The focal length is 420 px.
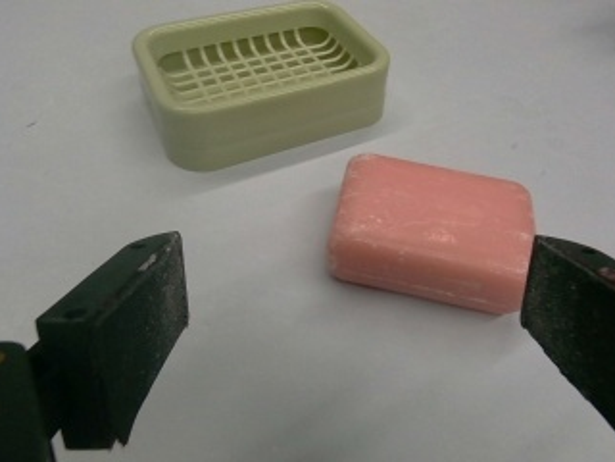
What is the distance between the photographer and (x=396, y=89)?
0.838ft

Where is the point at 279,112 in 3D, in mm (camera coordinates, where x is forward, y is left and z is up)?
(198, 13, 56)

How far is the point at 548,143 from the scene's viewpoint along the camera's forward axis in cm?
23.0

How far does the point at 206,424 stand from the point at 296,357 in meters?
0.037

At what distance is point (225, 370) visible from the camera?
5.73 inches

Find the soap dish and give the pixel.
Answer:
[262,81]

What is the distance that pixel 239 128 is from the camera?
194mm

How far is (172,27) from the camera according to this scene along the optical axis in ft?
0.738

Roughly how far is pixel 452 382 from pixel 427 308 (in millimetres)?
29

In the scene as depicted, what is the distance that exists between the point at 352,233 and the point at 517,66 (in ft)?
0.701

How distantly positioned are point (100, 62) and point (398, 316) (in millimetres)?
234

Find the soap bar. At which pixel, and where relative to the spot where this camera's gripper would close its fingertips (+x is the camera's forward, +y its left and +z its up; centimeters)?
(431, 231), offset (3.6, -3.3, 0.7)

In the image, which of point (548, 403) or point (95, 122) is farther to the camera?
point (95, 122)

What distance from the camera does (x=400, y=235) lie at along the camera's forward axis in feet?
0.486

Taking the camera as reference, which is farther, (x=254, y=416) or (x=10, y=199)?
(x=10, y=199)

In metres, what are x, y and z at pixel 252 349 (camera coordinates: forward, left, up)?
(0.151, 0.020, -0.043)

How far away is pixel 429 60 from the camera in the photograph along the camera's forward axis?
0.278m

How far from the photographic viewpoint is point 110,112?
9.00 inches

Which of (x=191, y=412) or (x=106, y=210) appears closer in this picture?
(x=191, y=412)
